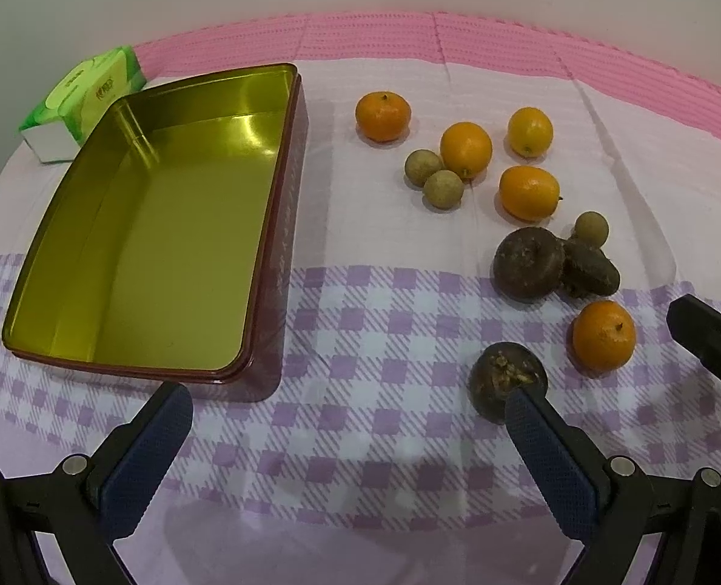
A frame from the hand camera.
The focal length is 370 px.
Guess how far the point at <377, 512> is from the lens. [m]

0.149 m.

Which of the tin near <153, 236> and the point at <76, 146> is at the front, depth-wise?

The tin near <153, 236>.

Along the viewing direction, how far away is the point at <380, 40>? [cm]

33.9 cm.

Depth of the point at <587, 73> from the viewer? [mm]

319 mm.

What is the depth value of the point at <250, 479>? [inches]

6.3 in.

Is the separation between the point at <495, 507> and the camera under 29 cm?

Yes.

